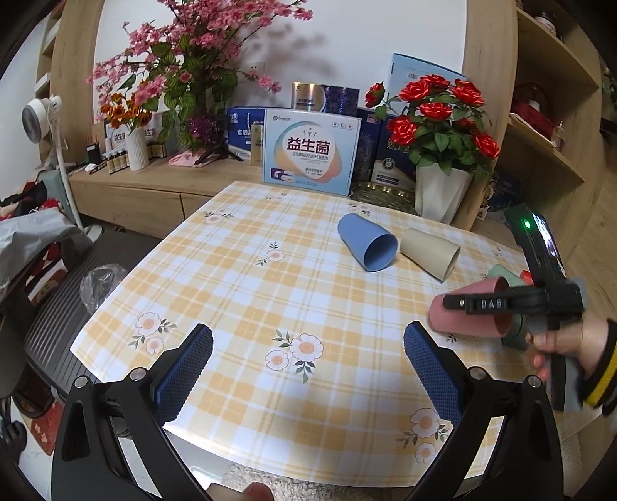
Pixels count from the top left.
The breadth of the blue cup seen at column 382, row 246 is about 6.4 centimeters.
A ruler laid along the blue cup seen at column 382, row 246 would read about 11.7 centimeters.
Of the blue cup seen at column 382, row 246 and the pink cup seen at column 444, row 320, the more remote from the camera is the blue cup.
